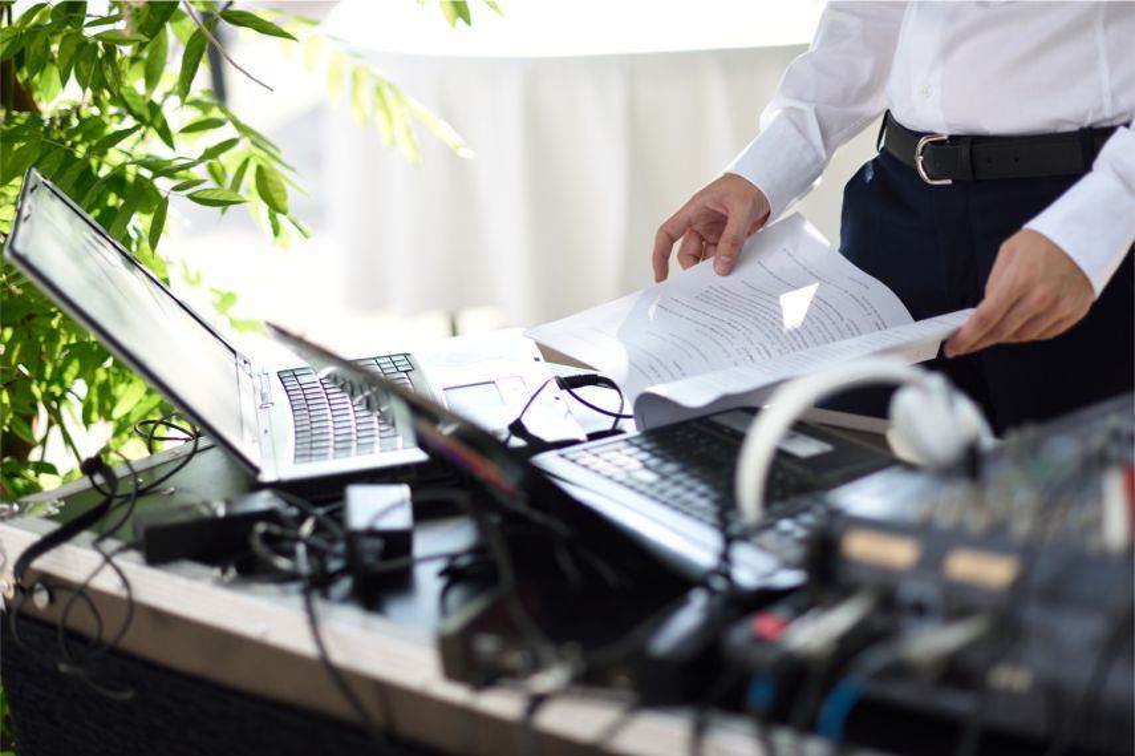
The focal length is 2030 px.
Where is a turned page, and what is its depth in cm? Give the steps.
Location: (729, 314)
Opposite edges: (540, 343), (878, 282)
Size in pixels = sqrt((878 - 540)^2 + (343 - 282)^2) = 343 px
Actual size ≈ 30.1 cm
Depth = focal length * actual size / size in pixels = 2030 * 30.1 / 343 = 178.1 cm
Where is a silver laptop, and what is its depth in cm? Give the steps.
Location: (702, 486)
Opposite edges: (532, 463), (894, 463)
Size in pixels = 894 - 532 = 362 px
Actual size ≈ 26.9 cm
Depth = focal length * actual size / size in pixels = 2030 * 26.9 / 362 = 150.8 cm
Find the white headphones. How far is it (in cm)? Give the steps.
Location: (912, 421)
Opposite edges: (742, 445), (973, 403)
Size in pixels = sqrt((973 - 742)^2 + (445 - 403)^2) = 235 px
Actual size ≈ 14.7 cm
Depth = focal length * actual size / size in pixels = 2030 * 14.7 / 235 = 127.0 cm
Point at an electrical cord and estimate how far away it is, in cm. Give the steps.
Location: (328, 661)
Opposite edges: (296, 544), (384, 746)
Size in pixels = sqrt((384 - 296)^2 + (746 - 544)^2) = 220 px
Actual size ≈ 14.9 cm
Depth = focal length * actual size / size in pixels = 2030 * 14.9 / 220 = 137.5 cm
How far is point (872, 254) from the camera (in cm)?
198.5
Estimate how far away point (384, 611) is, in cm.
137.8
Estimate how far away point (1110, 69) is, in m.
1.747
